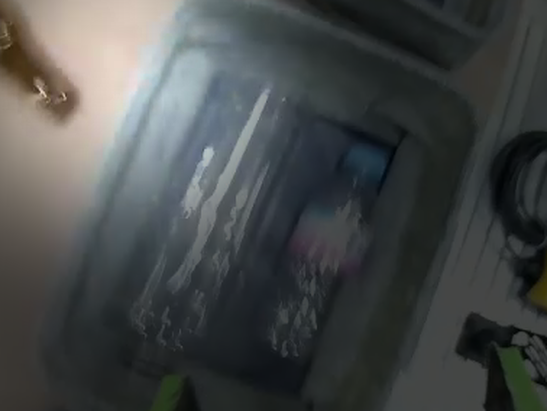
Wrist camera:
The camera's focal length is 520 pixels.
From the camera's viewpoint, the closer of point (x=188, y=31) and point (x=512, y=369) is point (x=512, y=369).
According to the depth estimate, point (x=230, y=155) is 40.4 cm from the camera.
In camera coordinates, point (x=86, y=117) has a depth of 38.7 cm.
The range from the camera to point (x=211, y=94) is 40.2 cm.
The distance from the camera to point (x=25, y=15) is 38.1 cm.
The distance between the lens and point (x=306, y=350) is 40.1 cm.
